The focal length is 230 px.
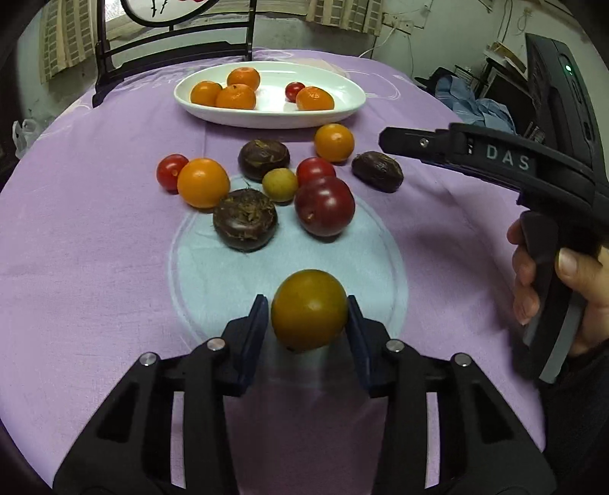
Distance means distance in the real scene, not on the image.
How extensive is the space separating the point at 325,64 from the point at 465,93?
3.146 ft

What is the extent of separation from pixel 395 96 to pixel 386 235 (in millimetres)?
347

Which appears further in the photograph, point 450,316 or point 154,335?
point 450,316

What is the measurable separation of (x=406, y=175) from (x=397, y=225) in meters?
0.076

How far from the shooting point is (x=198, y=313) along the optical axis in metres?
0.116

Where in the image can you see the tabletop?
(76, 244)

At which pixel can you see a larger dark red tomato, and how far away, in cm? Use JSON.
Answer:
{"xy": [324, 205], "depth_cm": 13.8}

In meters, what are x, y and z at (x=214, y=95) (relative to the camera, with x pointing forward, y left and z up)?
(0.211, 0.100, 0.164)

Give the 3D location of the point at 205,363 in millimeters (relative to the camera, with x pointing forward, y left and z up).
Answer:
(65, 33, -40)

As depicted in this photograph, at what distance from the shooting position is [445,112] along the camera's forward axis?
1.271 feet

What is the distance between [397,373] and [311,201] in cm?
10.6

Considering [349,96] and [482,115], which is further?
[482,115]

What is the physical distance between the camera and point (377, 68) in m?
0.467

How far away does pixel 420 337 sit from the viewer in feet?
0.412

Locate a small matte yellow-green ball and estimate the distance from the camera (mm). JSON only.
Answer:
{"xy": [279, 185], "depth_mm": 160}

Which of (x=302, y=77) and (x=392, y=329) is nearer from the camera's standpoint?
(x=392, y=329)

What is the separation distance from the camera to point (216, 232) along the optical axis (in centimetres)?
13.9

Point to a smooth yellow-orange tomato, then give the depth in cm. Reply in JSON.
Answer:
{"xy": [309, 308], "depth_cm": 9.7}

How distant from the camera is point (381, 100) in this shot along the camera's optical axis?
1.076ft

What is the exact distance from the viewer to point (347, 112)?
21.5cm

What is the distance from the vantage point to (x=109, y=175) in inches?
6.38
